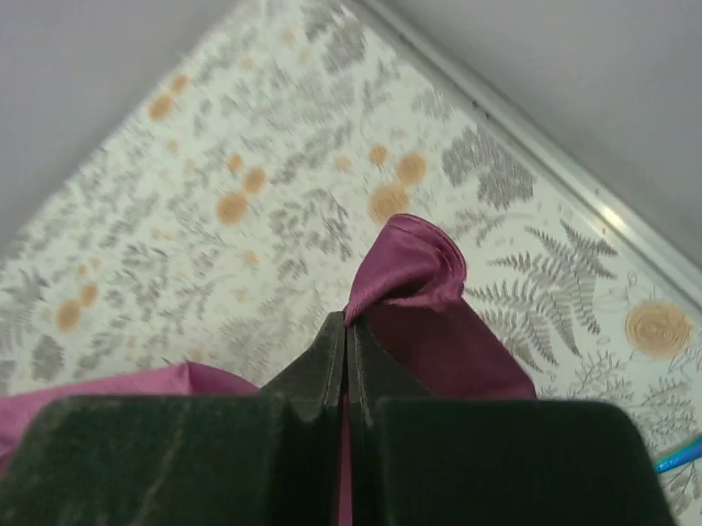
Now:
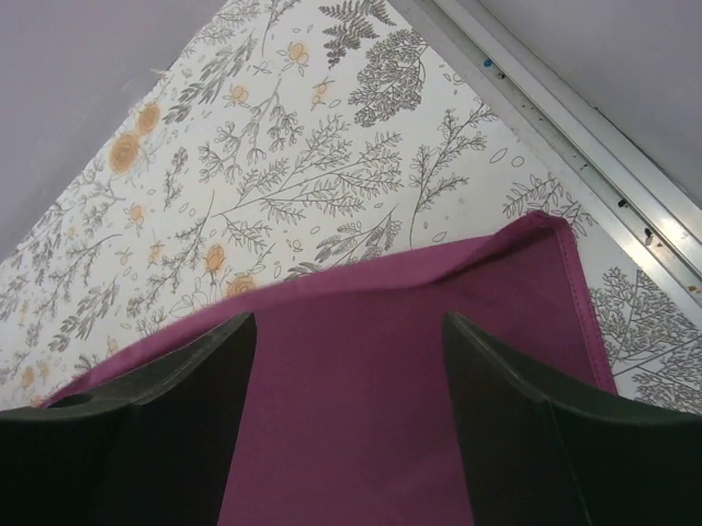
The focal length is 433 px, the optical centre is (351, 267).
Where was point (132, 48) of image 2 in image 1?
[169, 37]
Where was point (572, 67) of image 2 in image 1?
[443, 34]
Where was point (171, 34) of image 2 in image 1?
[195, 29]
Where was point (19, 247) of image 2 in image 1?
[67, 184]
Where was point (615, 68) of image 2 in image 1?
[460, 29]
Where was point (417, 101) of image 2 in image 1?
[362, 57]
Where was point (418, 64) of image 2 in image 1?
[361, 37]
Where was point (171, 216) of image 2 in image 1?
[200, 142]
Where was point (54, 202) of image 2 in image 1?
[99, 148]
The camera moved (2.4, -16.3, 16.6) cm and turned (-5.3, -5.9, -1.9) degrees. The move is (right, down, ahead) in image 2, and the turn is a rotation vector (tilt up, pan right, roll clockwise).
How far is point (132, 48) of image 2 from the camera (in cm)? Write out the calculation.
In image 1: (169, 37)
Lens distortion: small
Without the rotation = (169, 37) rotated by (5.3, 5.9, 1.9) degrees = (219, -13)
Disparity in x = 219 - 132 = 87 px
Pixels from centre = 219 - 351 = -132 px
Depth = (focal length * move right - pixels from centre * move ahead) / disparity = (433 * 2.4 - (-132) * 16.6) / 87 = (1039.2 - (-2191.2)) / 87 = 3230.4 / 87 = 37.1 cm
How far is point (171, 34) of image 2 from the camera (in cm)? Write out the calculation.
In image 1: (195, 29)
Lens distortion: small
Without the rotation = (195, 29) rotated by (5.3, 5.9, 1.9) degrees = (245, -22)
Disparity in x = 245 - 171 = 74 px
Pixels from centre = 245 - 351 = -106 px
Depth = (focal length * move right - pixels from centre * move ahead) / disparity = (433 * 2.4 - (-106) * 16.6) / 74 = (1039.2 - (-1759.6)) / 74 = 2798.8 / 74 = 37.8 cm
